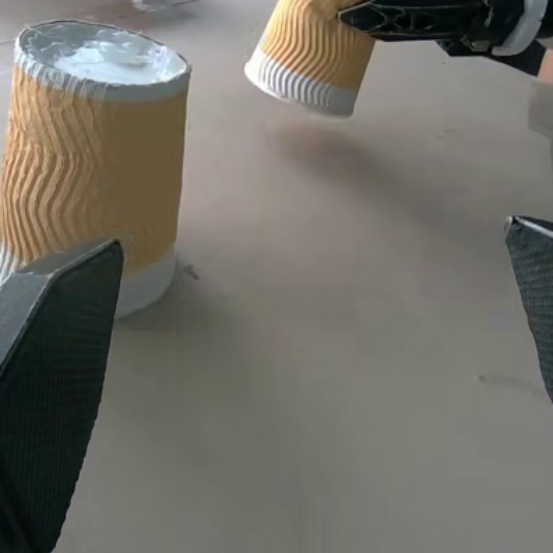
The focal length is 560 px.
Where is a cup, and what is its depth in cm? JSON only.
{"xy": [99, 92], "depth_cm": 15.1}
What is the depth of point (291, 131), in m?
0.348
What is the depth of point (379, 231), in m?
0.280
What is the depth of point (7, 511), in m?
0.061
